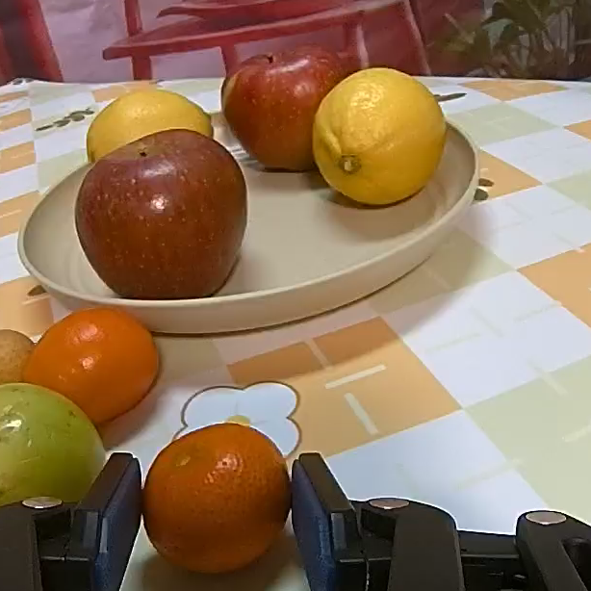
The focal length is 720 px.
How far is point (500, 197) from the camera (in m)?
0.295
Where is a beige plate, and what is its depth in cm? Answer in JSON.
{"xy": [299, 223], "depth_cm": 30.2}
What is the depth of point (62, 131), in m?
0.515
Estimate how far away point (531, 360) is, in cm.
20.4
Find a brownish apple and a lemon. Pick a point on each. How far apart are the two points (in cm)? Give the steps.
Brownish apple: pixel (161, 210), depth ≈ 23.3 cm
Lemon: pixel (380, 132), depth ≈ 26.8 cm
Gap across the image ≈ 8.9 cm
Depth gap = 26.8 - 23.3 = 3.5 cm
Straight-line distance = √(gap across the image² + depth gap²) = √(8.9² + 3.5²) = 9.6 cm
